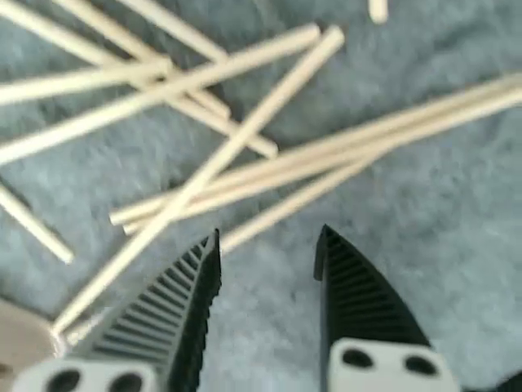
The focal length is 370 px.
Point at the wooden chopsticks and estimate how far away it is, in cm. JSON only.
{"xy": [237, 139], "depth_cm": 16.2}
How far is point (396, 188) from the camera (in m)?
0.172
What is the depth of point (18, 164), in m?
0.165
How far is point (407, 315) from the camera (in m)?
0.091
